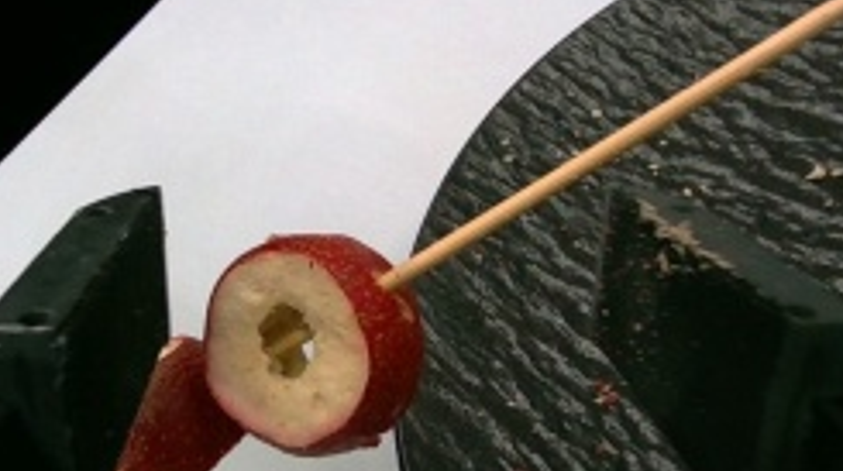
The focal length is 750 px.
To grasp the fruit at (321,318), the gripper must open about 27 mm.
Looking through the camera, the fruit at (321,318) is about 89 mm away.
